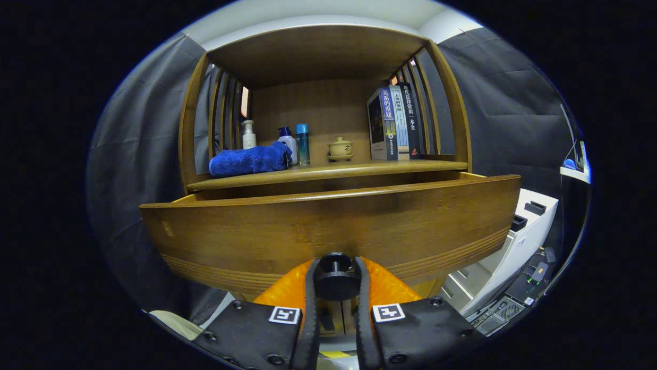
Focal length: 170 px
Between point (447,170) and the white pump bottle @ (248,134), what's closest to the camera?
Point (447,170) is closer to the camera.
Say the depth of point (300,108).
579 mm.
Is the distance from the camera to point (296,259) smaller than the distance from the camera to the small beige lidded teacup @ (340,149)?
Yes.
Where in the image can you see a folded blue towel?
(250,159)
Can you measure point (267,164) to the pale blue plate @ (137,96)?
I don't see the pale blue plate anywhere in the frame.
